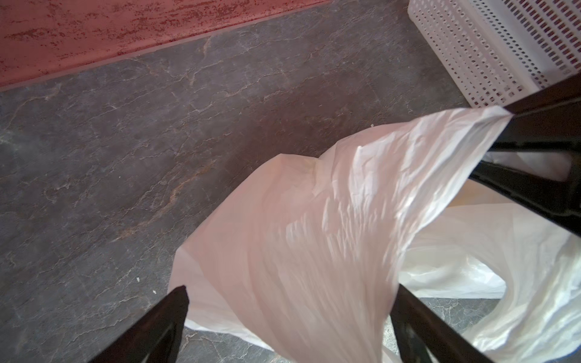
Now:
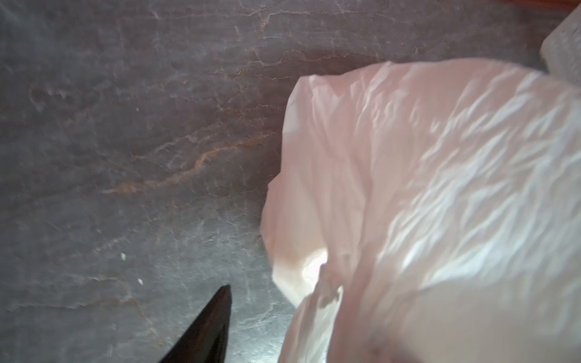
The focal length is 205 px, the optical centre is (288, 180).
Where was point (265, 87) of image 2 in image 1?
[205, 127]
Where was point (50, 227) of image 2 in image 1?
[84, 277]
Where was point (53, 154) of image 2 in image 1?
[72, 228]
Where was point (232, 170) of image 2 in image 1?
[197, 193]
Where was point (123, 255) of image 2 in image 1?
[137, 278]
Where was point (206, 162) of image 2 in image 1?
[177, 195]
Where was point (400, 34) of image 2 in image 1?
[295, 48]
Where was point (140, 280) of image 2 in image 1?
[154, 291]
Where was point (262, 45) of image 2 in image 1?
[194, 98]
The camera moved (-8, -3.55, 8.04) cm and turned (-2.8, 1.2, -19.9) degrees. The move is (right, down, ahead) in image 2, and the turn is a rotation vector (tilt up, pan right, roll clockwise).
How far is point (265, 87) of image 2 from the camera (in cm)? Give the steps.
In image 1: (205, 127)
Lens distortion: small, but non-square pixels can throw off triangulation
Estimated depth ≈ 26.3 cm
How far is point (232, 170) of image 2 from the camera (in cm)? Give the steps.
In image 1: (197, 193)
Lens distortion: small
With the camera's turn undone = (197, 193) rotated by (2.8, -1.2, 19.9) degrees = (194, 150)
Disparity in x = 194 − 232 = -38 px
Pixels from centre = 194 − 288 = -94 px
Depth = (focal length × move right − pixels from centre × move ahead) ÷ disparity = (205 × (-8) − (-94) × 8.04) ÷ (-38) = (-1640 − (-755.76)) ÷ (-38) = -884.24 ÷ (-38) = 23.3 cm
